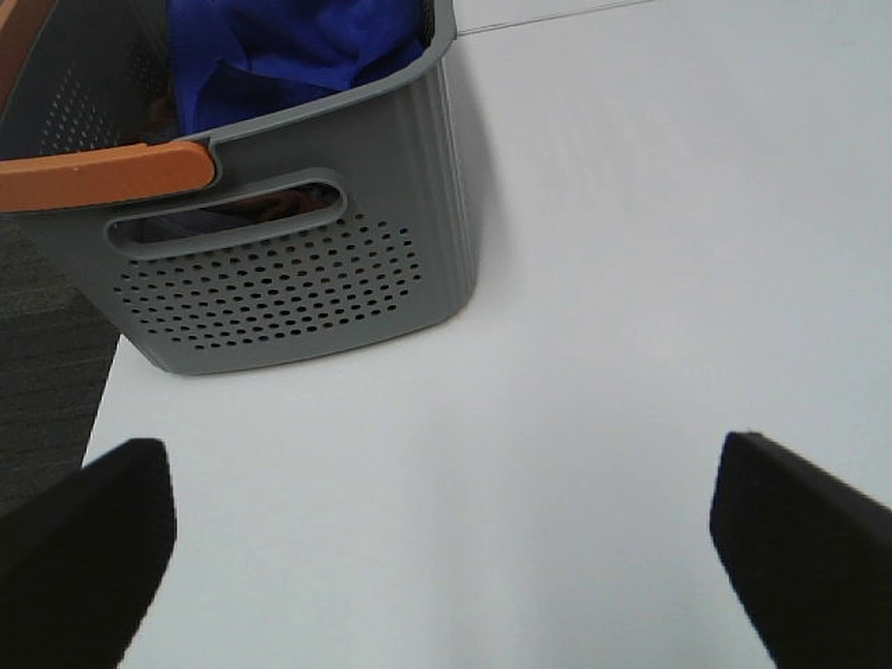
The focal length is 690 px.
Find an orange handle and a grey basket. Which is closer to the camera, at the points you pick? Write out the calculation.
Orange handle: pixel (112, 173), depth ~ 30.8 cm
Grey basket: pixel (278, 291), depth ~ 39.8 cm
Comparison: 30.8 < 39.8
Closer: orange handle
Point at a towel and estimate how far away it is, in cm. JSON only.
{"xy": [278, 55], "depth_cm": 57.7}
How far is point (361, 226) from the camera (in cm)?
36.9
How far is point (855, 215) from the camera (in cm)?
46.9
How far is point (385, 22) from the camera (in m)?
0.551
